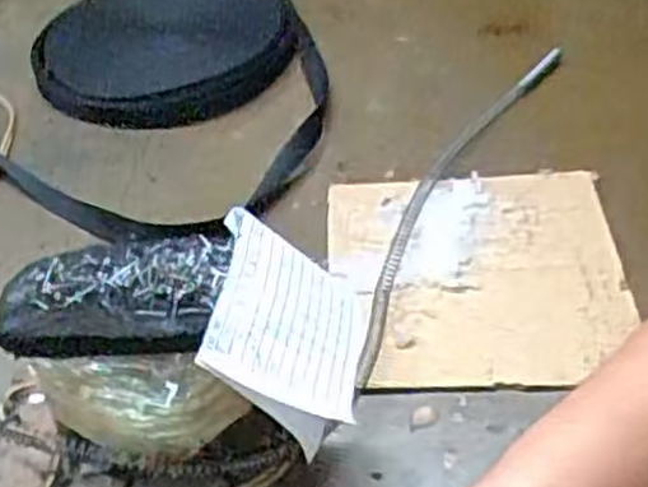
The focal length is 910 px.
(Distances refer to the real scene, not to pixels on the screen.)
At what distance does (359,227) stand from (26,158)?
244 mm

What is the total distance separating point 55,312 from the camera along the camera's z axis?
1.117 feet

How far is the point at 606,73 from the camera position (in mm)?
661

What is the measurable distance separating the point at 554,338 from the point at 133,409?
229 mm

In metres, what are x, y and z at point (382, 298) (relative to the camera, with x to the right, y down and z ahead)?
(0.031, 0.030, 0.503)

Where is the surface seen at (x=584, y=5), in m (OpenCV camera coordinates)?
(0.316, -0.289, 1.121)

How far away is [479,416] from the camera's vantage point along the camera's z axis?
448 millimetres

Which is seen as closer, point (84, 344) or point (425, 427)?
point (84, 344)

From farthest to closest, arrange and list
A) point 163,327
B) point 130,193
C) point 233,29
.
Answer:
point 233,29, point 130,193, point 163,327

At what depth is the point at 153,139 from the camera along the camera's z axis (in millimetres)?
625

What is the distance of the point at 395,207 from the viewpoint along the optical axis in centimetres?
54.9

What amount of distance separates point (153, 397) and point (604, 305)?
256 millimetres

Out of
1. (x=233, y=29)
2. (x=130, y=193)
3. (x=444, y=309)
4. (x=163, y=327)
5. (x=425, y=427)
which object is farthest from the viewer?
(x=233, y=29)

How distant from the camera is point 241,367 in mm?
321

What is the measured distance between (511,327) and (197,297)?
205 mm

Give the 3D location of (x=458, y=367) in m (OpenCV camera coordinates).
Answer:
(0.067, 0.062, 0.469)

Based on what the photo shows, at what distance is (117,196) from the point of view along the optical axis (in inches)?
22.67

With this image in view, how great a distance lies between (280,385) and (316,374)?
0.058 feet

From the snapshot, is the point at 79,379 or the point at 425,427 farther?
the point at 425,427

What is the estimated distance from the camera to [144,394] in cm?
35.4

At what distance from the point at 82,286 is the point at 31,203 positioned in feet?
0.82

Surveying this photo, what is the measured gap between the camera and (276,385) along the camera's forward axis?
1.060 ft

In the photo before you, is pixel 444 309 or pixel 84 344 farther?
pixel 444 309
